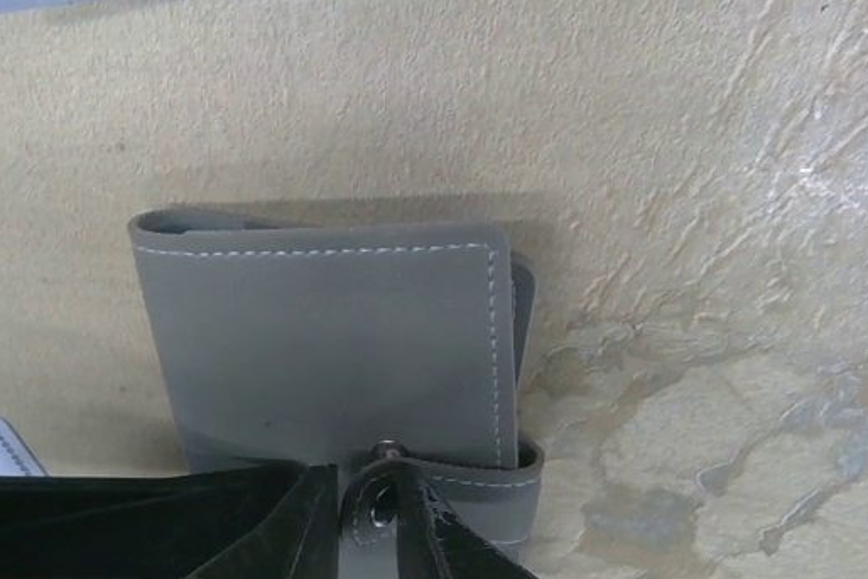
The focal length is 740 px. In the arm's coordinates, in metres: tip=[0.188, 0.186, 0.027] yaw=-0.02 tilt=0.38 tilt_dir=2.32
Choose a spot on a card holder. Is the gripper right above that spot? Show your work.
Card holder: pixel (340, 333)
Going straight down, the gripper lands at: (377, 465)
Error right in the image ≈ -0.008 m
Error up in the image ≈ 0.031 m
Image right, in the arm's axes = (cos(yaw), sin(yaw)) = (cos(-0.02), sin(-0.02)) = (1.000, -0.020)
Image up, in the arm's axes = (-sin(yaw), cos(yaw)) = (0.020, 1.000)
Move = error right · image right + error up · image up = -0.008 · (1.000, -0.020) + 0.031 · (0.020, 1.000) = (-0.007, 0.031) m
Goal = tip + move = (0.188, 0.186) + (-0.007, 0.031) = (0.181, 0.217) m
Length of the move = √((-0.007)² + 0.031²) = 0.032 m
Lined up (within 0.02 m)? 0.032 ≥ 0.02, so no
